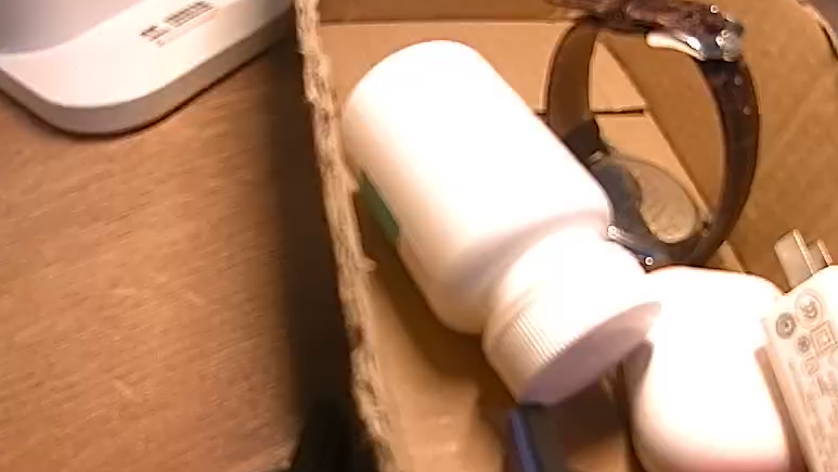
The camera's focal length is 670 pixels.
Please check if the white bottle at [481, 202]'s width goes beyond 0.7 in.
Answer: yes
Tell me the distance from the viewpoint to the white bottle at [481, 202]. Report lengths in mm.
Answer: 120
